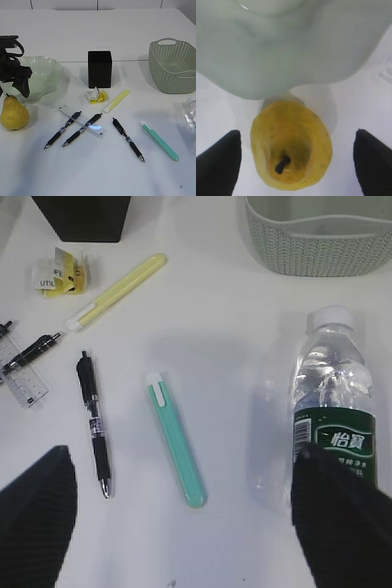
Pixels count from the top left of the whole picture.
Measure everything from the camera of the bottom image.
### Give the depth of the ruler at <5, 352> relative to the camera. (in m) Return JSON.
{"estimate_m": 0.443}

### Gripper needs to go left or right to reach the ruler at <5, 352>? Return JSON.
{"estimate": "left"}

